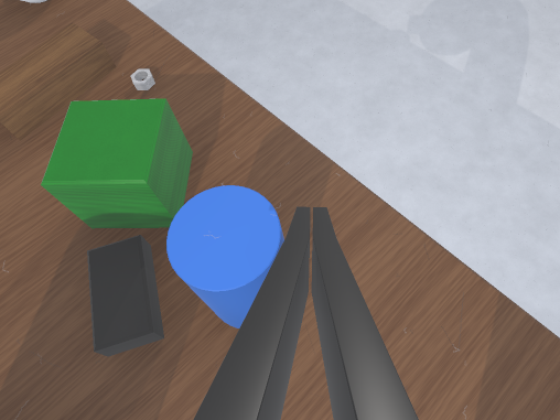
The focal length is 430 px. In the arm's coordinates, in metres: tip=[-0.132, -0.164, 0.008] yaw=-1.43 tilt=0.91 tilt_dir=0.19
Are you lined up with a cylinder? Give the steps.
Cylinder: at (225, 247)
Where the gripper would land if lowered straight down: (319, 310)
Offset right in the image: about -0.033 m
Offset up in the image: about 0.007 m
Image right, in the arm's axes = (cos(yaw), sin(yaw)) = (cos(-1.43), sin(-1.43)) = (0.140, -0.990)
Image up, in the arm's axes = (-sin(yaw), cos(yaw)) = (0.990, 0.140)
Move = offset right * image right + offset up * image up = -0.033 * (0.140, -0.990) + 0.007 * (0.990, 0.140) = (0.002, 0.034) m
Target = tip + move = (-0.132, -0.164) + (0.002, 0.034) = (-0.130, -0.130) m
Distance to move = sqrt(0.002^2 + 0.034^2) = 0.034 m
Lined up (within 0.02 m)? 0.034 >= 0.02, so no
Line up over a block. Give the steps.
Block: at (124, 297)
Where the gripper would land if lowered straight down: (319, 310)
Offset right in the image: about -0.091 m
Offset up in the image: about 0.001 m
Image right, in the arm's axes = (cos(yaw), sin(yaw)) = (cos(-1.43), sin(-1.43)) = (0.140, -0.990)
Image up, in the arm's axes = (-sin(yaw), cos(yaw)) = (0.990, 0.140)
Move = offset right * image right + offset up * image up = -0.091 * (0.140, -0.990) + 0.001 * (0.990, 0.140) = (-0.012, 0.090) m
Target = tip + move = (-0.132, -0.164) + (-0.012, 0.090) = (-0.144, -0.074) m
Distance to move = sqrt((-0.012)^2 + 0.090^2) = 0.091 m
Already lined up (within 0.02 m)? 0.091 >= 0.02, so no
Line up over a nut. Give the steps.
Nut: at (140, 76)
Where the gripper would land if lowered straight down: (319, 310)
Offset right in the image: about -0.122 m
Offset up in the image: about 0.155 m
Image right, in the arm's axes = (cos(yaw), sin(yaw)) = (cos(-1.43), sin(-1.43)) = (0.140, -0.990)
Image up, in the arm's axes = (-sin(yaw), cos(yaw)) = (0.990, 0.140)
Move = offset right * image right + offset up * image up = -0.122 * (0.140, -0.990) + 0.155 * (0.990, 0.140) = (0.136, 0.142) m
Target = tip + move = (-0.132, -0.164) + (0.136, 0.142) = (0.004, -0.022) m
Distance to move = sqrt(0.136^2 + 0.142^2) = 0.197 m
Already lined up (within 0.02 m)? 0.197 >= 0.02, so no
